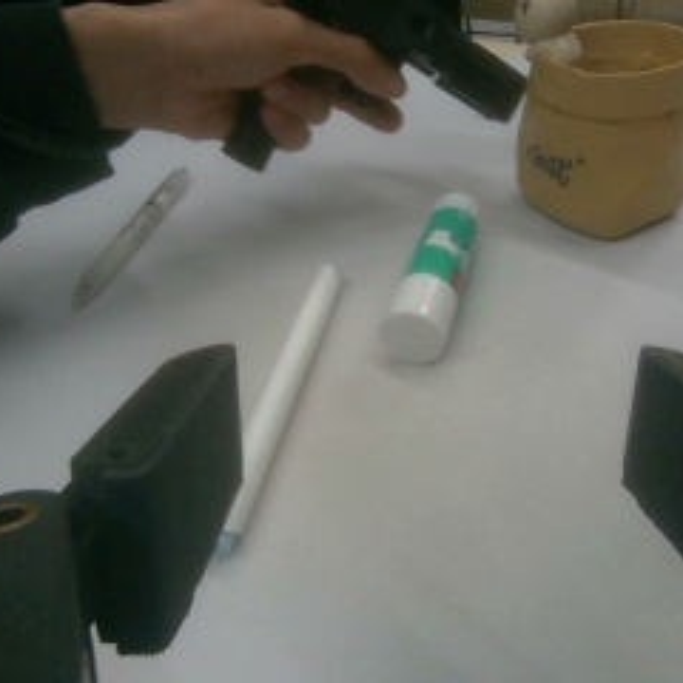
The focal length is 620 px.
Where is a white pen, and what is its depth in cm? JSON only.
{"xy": [271, 411], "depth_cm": 22.3}
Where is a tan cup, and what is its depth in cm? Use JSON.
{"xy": [616, 106], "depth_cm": 25.0}
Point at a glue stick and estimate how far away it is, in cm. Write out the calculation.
Position in the image: (416, 320)
Endpoints: (409, 270), (463, 288)
Apparent size = √((463 − 409)² + (288 − 270)²) = 57 px
Actual size ≈ 2.3 cm
Distance from the camera = focal length × actual size ÷ apparent size = 620 × 2.3 ÷ 57 = 25.0 cm
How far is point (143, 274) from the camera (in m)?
0.325
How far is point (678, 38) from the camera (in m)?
0.274
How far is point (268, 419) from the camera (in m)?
0.221
